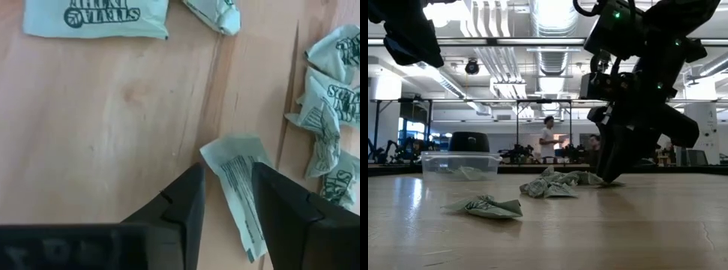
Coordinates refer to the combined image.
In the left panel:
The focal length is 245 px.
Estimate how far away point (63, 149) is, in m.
0.105
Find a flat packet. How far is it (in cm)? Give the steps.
Pixel: (96, 19)
Edge pixels: (23, 19), (165, 19)
Size in the image = 165 - 23 = 142 px
True size ≈ 6.0 cm
Depth = focal length * true size / size in the image = 245 * 6.0 / 142 = 10.4 cm
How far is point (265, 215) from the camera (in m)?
0.090
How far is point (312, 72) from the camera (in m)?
0.127
